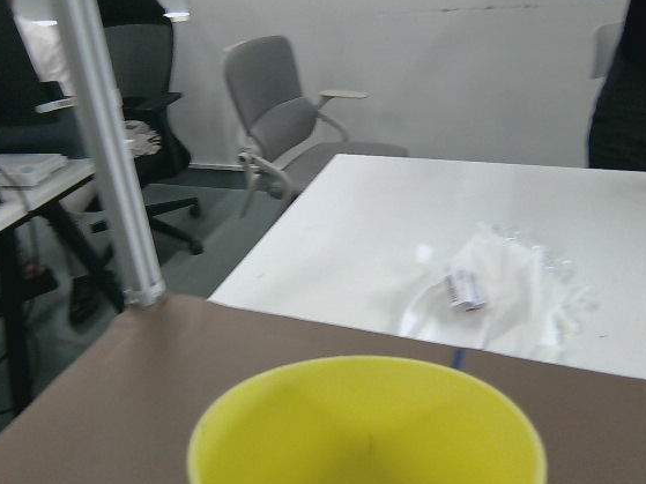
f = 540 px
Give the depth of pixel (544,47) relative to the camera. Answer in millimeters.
2090 mm.

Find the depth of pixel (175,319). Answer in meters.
0.67 m.

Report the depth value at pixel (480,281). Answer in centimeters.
79 cm.

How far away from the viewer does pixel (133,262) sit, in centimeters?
67 cm.

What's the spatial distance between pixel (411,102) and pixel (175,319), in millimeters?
1937 mm.

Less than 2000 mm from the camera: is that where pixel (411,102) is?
Nope.

